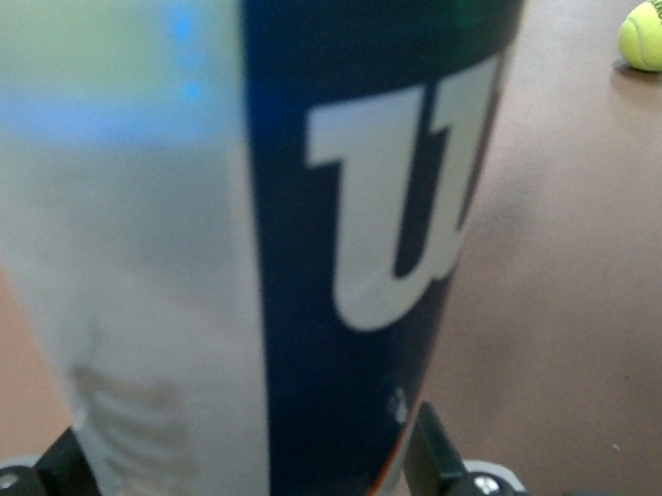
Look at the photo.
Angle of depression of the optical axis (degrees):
41 degrees
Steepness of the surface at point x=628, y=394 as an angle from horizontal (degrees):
0 degrees
